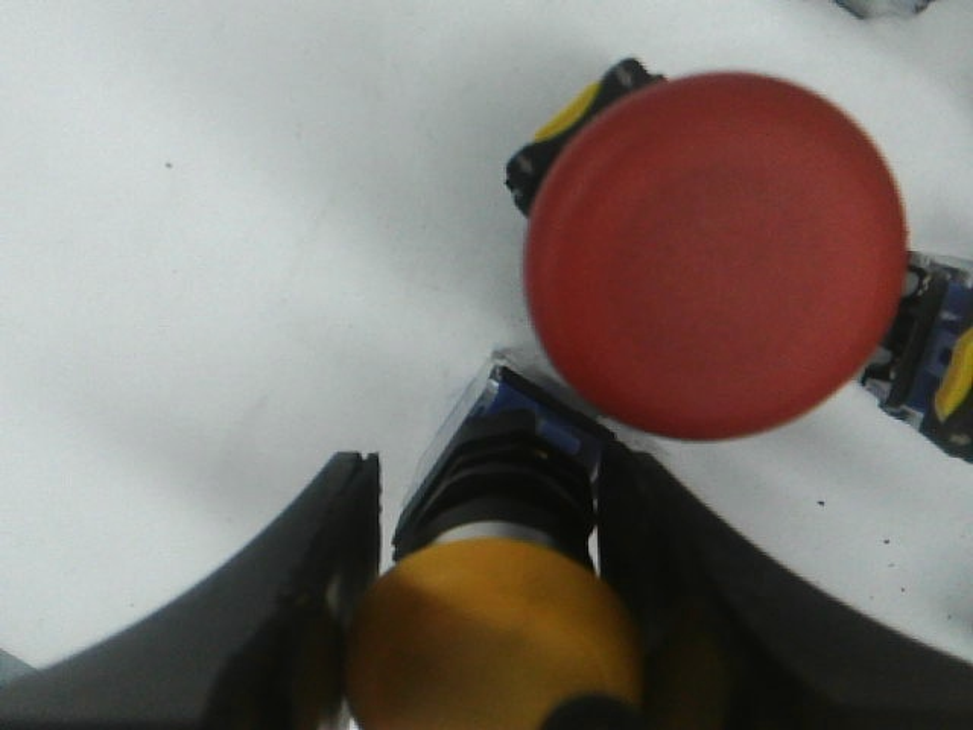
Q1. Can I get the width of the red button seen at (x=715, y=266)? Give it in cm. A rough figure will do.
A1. 4

